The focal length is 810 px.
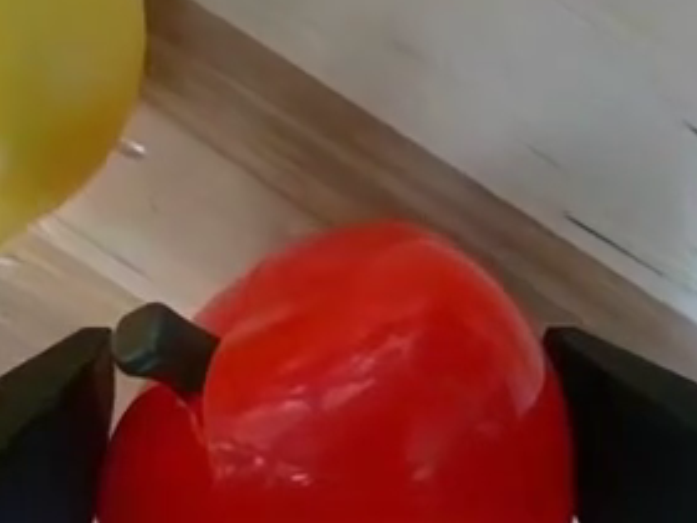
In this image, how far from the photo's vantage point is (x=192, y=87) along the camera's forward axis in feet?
0.39

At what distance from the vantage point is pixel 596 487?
0.10 m

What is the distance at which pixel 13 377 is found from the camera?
84mm

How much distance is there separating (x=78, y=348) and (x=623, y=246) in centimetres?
8.2

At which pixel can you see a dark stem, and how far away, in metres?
(167,350), 0.085 metres

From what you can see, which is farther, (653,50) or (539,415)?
(653,50)

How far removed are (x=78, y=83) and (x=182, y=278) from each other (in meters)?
0.05

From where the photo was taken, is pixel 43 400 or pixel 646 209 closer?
pixel 43 400

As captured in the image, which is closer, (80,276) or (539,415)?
(539,415)

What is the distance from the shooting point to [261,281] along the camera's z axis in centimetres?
9.4

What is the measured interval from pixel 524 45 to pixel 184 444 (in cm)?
7.5

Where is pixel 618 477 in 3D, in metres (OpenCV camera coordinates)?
(0.029, 0.023, 0.091)

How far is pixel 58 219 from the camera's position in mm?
123

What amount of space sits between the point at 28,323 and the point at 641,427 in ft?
0.30

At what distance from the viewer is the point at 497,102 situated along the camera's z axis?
0.398 ft

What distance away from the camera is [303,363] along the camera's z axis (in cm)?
8.4

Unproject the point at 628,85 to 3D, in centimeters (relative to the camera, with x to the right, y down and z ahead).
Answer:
(4.1, -2.6, 12.1)

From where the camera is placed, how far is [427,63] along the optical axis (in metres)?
0.12
